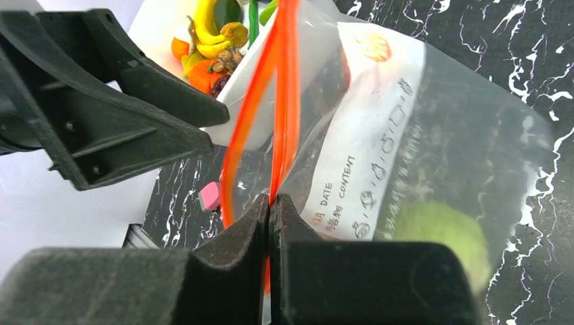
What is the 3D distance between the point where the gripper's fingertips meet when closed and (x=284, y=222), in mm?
47

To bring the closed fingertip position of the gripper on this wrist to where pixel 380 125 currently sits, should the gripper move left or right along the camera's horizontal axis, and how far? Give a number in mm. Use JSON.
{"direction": "right", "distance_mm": 58}

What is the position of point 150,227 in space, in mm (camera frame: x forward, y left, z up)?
(702, 329, -150)

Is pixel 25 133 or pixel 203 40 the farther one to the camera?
pixel 203 40

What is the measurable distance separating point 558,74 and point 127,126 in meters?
0.382

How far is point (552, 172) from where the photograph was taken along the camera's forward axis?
0.894 ft

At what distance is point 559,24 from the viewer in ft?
0.956

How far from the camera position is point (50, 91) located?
158mm

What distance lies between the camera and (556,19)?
0.293 metres

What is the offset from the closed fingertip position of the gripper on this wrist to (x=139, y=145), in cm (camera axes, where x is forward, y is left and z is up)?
(3.1, 8.3, 3.0)

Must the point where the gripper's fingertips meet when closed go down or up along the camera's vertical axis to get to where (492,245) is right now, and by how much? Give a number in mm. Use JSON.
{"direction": "down", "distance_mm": 63}

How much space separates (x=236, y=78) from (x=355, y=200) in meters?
0.267

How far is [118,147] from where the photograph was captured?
181 mm

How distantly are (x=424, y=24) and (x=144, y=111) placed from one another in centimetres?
36.8

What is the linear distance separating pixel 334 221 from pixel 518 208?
24.5 centimetres

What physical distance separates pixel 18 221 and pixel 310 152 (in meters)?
0.720

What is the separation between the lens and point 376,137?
0.155 meters

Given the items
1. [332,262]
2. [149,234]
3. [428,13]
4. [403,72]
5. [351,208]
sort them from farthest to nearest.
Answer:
[149,234] → [428,13] → [403,72] → [351,208] → [332,262]

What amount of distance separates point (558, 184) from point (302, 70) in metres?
0.277

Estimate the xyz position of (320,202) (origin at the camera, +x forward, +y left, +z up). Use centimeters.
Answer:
(14.3, -1.6, -1.8)

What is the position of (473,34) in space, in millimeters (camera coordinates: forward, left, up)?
(339, -218, 153)

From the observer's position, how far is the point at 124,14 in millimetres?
629

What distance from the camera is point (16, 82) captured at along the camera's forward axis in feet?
0.478

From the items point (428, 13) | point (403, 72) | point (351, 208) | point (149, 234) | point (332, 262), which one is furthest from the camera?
point (149, 234)

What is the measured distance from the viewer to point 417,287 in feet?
0.100

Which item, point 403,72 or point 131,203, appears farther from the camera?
point 131,203

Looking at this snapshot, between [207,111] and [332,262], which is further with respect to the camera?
[207,111]
